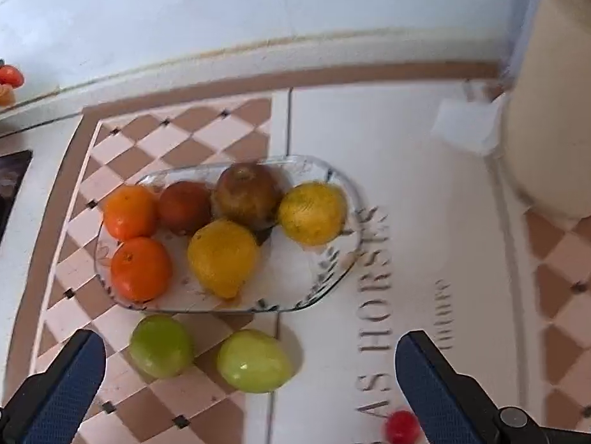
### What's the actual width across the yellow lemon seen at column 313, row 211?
58 mm.

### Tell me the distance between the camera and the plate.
356 mm.

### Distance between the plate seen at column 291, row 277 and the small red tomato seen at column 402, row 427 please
166 mm.

